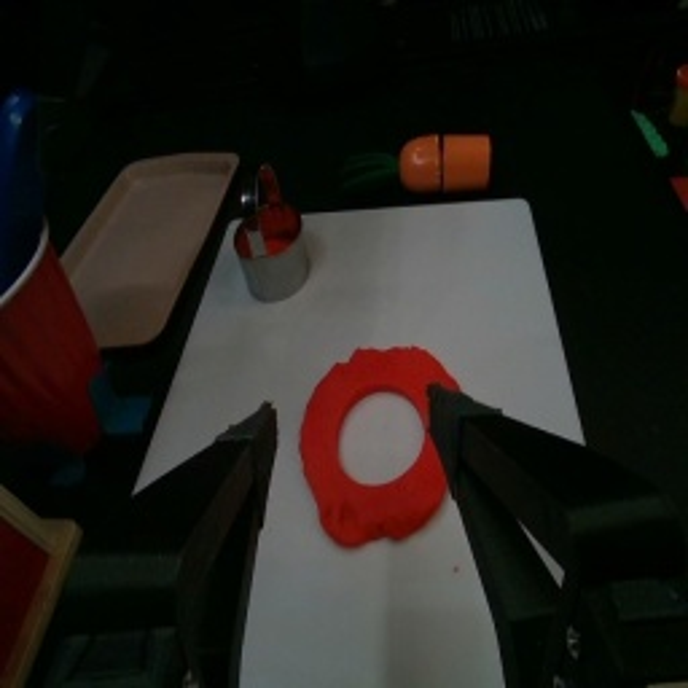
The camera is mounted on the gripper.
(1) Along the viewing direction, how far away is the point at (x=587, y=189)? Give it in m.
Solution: 0.35 m.
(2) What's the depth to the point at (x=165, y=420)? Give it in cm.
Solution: 29 cm.
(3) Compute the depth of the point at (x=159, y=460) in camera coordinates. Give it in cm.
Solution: 28 cm.
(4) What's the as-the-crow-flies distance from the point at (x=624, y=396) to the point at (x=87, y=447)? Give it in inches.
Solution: 14 in.
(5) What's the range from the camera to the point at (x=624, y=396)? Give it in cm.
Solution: 25 cm.
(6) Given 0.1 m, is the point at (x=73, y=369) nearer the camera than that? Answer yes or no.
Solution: No.
